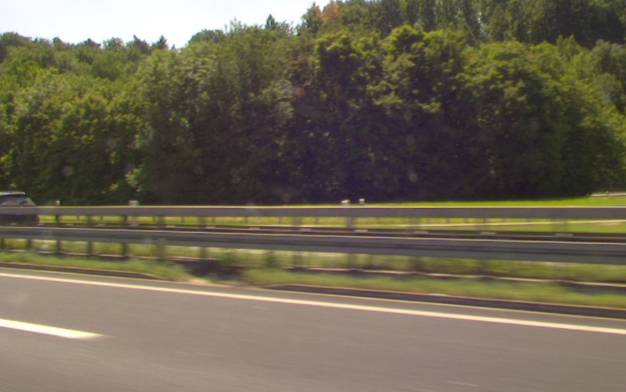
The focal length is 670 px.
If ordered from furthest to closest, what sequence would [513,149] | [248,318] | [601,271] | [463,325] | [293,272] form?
[513,149] > [293,272] > [601,271] > [248,318] > [463,325]

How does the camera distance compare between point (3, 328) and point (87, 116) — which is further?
point (87, 116)

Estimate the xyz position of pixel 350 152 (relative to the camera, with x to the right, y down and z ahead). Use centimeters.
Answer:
(303, -334, 5336)

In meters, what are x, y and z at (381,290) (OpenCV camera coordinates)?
(1.18, 1.54, 11.33)

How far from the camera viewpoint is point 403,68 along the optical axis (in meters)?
56.4

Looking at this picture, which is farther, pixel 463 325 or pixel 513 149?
pixel 513 149

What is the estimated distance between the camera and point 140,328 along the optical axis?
27.5ft

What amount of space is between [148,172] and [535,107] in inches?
1267

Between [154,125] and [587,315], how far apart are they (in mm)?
52538

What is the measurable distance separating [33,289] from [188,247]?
4827 mm

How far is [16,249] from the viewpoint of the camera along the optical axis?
1983 centimetres

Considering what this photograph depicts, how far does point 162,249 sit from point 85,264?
220 centimetres

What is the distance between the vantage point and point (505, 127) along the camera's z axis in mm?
54491

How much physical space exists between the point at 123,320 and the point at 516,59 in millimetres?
54819

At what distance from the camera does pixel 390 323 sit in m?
8.69

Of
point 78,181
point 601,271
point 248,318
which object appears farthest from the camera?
point 78,181

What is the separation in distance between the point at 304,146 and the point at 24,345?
4748 cm

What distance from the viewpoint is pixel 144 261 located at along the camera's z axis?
15.2 meters

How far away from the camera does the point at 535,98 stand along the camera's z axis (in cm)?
5455

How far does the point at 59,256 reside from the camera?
1715 cm

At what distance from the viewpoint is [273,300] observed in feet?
35.5

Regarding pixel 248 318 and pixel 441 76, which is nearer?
pixel 248 318

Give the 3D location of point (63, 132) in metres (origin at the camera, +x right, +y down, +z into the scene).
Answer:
(-22.66, -5.59, 62.83)
